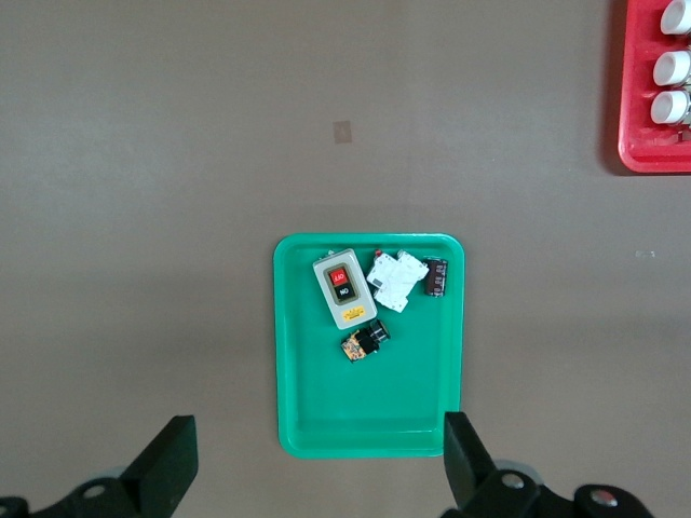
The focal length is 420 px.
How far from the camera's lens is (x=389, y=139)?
0.58m

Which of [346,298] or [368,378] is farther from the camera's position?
[368,378]

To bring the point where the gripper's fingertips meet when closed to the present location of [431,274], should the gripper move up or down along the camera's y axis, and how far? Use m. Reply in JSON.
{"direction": "up", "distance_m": 0.047}

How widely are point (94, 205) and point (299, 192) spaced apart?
290 mm

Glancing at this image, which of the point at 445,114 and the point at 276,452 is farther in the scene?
the point at 276,452

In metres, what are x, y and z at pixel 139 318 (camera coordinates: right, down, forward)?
(-0.306, 0.081, 0.610)

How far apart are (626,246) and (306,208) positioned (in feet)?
1.54

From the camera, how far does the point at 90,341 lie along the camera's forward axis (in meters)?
0.61

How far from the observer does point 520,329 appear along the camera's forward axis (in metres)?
0.62

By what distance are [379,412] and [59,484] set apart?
0.51 metres

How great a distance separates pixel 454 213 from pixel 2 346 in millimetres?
688

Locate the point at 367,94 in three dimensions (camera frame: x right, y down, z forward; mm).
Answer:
(26, -231, 571)

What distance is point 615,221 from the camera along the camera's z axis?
23.67 inches

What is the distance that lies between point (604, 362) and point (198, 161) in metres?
0.67

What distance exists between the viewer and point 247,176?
0.58 metres

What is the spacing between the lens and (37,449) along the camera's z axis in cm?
63.6

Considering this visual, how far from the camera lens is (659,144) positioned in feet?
1.92

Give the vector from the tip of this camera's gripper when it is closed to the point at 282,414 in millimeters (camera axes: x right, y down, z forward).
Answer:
(-88, 160, 450)

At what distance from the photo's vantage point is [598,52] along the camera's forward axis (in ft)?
1.86

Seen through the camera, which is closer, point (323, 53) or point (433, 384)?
point (323, 53)

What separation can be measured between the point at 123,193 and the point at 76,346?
24.0 cm

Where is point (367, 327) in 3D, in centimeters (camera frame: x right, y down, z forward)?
(2.7, 9.3, 60.9)

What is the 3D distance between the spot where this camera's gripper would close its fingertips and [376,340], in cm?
43.3

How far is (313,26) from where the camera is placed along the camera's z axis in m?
0.56

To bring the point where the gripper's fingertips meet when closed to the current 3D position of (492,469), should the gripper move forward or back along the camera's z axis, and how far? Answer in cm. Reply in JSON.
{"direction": "back", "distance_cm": 5.0}
